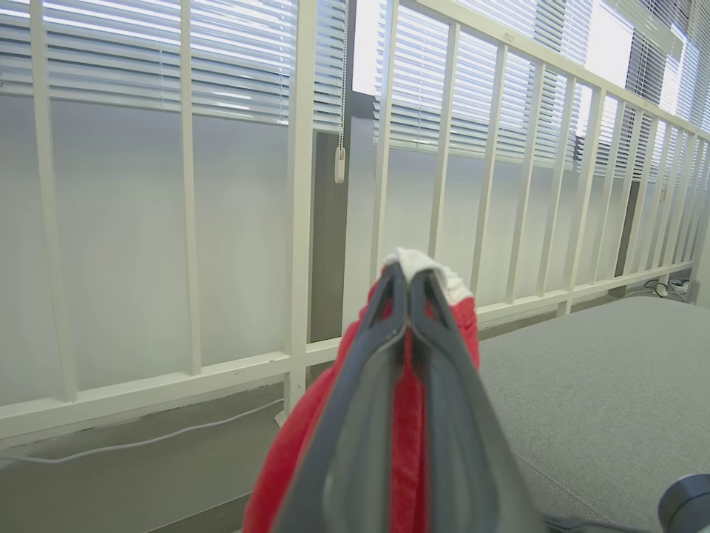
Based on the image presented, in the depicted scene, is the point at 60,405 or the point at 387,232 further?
the point at 387,232

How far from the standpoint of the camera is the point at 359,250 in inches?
41.85

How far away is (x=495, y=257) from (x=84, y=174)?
1133 mm

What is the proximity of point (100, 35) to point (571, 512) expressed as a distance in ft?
3.179

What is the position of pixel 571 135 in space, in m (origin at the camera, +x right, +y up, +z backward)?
(0.787, 0.480, -1.216)

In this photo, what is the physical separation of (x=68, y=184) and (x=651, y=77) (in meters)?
2.184

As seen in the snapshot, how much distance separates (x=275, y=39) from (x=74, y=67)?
356mm

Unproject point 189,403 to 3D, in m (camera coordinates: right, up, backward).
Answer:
(-0.401, -0.333, -0.927)

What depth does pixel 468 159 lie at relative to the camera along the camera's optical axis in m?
1.116

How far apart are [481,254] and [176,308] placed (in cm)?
81.0

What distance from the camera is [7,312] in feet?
2.437

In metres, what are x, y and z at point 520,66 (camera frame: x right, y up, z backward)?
(0.504, 0.612, -1.028)

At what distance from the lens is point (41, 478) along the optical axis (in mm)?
688

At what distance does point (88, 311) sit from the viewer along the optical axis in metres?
0.811

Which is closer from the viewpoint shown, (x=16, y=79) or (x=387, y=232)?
(x=16, y=79)

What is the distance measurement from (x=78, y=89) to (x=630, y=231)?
2.086m

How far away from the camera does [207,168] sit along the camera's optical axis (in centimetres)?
86.1

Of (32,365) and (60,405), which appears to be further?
(32,365)

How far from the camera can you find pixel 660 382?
53.1 centimetres

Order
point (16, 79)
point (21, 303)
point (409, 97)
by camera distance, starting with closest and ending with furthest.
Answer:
point (16, 79)
point (21, 303)
point (409, 97)

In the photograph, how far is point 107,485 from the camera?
0.680m

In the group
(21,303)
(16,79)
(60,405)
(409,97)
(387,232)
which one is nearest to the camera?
(16,79)

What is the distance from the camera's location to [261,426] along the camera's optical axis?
2.801ft
